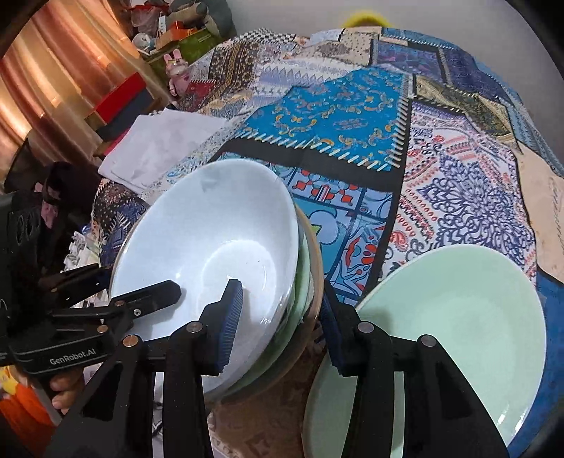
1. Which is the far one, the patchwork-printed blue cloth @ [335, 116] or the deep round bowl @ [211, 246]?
That would be the patchwork-printed blue cloth.
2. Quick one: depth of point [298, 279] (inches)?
It's about 3.8 inches away.
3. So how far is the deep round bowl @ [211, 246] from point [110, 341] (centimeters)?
I'd say 10.1 centimeters.
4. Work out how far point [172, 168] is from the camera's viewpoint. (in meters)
I'd say 0.288 meters.
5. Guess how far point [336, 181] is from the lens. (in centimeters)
Roughly 18.7 centimeters.
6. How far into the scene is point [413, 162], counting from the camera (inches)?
About 6.8 inches from the camera.
